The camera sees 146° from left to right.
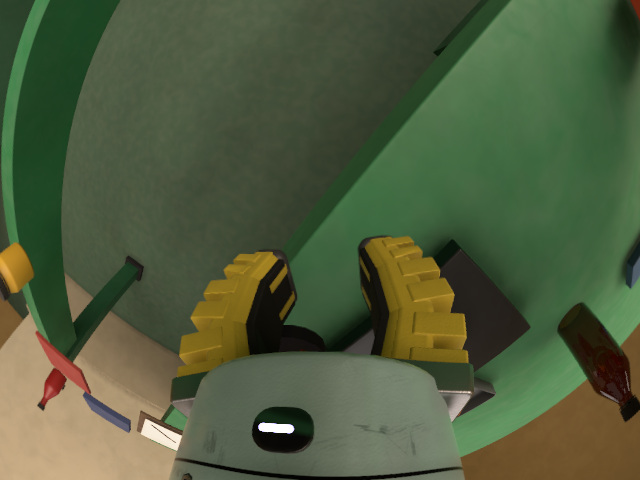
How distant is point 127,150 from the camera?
0.923 m

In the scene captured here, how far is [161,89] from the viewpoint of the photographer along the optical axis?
80.0 centimetres

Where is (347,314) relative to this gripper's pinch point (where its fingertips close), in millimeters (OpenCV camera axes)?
(22, 46, 97)

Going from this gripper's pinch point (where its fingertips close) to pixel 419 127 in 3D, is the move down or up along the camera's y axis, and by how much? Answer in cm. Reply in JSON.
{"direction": "up", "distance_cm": 9.1}

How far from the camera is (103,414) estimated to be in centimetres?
53.7

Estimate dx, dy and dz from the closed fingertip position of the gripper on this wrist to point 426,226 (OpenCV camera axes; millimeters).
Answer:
(75, -30, 54)

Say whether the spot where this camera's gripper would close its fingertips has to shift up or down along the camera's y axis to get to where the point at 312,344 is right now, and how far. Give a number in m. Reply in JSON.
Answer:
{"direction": "down", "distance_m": 0.029}

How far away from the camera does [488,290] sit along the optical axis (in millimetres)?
171

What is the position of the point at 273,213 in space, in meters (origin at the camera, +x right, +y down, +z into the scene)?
(-0.205, -0.117, 1.087)

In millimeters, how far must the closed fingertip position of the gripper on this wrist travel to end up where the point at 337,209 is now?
65

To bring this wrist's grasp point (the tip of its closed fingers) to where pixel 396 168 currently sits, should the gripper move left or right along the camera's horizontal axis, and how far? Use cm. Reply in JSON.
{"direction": "right", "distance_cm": 4.7}

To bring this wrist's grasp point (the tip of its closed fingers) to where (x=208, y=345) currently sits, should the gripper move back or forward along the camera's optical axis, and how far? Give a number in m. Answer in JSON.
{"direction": "back", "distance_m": 0.049}

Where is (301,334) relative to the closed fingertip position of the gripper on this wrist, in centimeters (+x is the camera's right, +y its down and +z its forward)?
(-1.1, 2.5, -0.4)

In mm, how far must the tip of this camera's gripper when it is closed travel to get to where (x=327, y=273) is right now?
76

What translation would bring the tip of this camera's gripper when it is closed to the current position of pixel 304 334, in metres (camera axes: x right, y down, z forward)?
(-0.010, 0.025, -0.004)

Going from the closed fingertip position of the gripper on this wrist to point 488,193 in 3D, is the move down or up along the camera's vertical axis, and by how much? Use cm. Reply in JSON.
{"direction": "up", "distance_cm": 5.5}

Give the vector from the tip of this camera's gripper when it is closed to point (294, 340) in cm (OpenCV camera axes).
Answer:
(-1.4, 2.7, -0.6)

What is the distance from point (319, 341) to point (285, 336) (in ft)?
0.059
